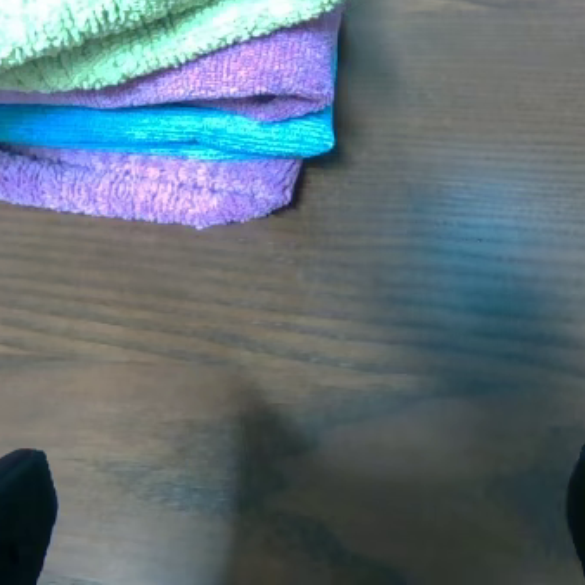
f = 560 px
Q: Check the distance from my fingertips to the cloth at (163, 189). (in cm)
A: Approximately 14.7 cm.
